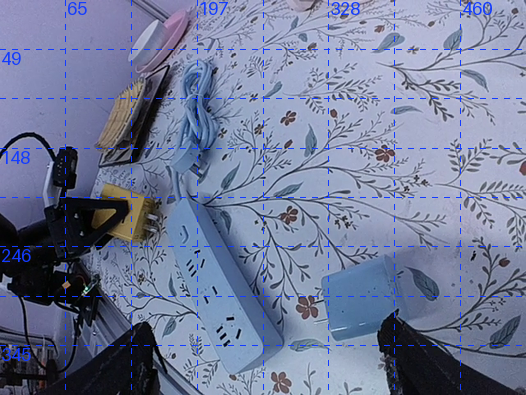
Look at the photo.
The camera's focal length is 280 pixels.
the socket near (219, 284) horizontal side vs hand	Left
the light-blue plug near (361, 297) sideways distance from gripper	Right by 52 millimetres
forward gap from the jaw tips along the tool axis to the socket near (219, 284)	98 millimetres
